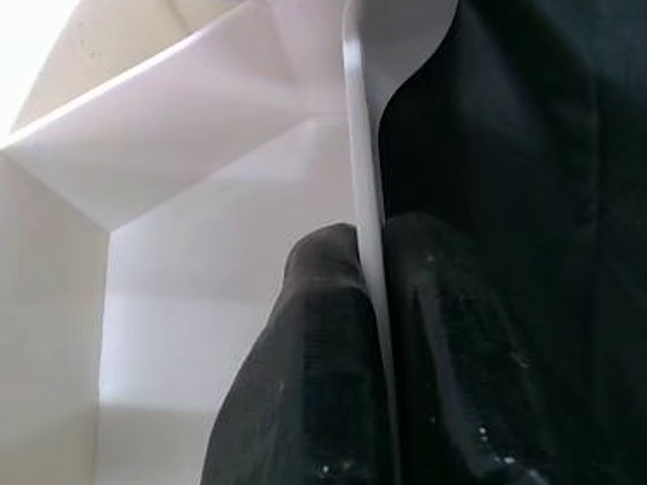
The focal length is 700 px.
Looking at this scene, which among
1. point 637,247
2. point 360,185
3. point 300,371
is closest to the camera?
point 300,371

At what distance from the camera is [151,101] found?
5.00 inches

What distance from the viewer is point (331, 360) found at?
0.210 ft

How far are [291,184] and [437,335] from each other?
0.258 ft

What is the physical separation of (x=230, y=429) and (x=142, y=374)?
0.07 meters

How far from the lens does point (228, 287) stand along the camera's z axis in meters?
0.14

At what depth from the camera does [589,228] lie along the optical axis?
0.12 m

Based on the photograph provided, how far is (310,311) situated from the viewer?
7.0cm

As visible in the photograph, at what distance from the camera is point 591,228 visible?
0.12 meters

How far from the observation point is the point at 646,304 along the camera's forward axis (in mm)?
113

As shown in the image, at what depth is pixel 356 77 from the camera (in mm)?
90

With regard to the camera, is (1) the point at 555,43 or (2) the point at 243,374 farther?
(1) the point at 555,43

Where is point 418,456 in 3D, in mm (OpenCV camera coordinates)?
(9, 19, 65)

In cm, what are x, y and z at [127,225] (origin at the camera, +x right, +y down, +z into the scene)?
(-4.2, -0.4, 15.0)

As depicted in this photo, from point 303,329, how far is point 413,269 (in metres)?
0.01

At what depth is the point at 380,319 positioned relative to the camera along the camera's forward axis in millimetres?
77

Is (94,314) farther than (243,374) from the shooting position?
Yes

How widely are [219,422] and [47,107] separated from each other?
0.09m

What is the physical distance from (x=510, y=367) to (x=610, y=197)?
0.07 m

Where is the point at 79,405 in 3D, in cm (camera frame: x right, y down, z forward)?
(-4.4, 2.9, 12.8)

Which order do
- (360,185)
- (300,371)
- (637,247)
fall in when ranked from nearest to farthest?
(300,371) → (360,185) → (637,247)

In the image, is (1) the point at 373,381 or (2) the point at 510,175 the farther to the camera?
(2) the point at 510,175
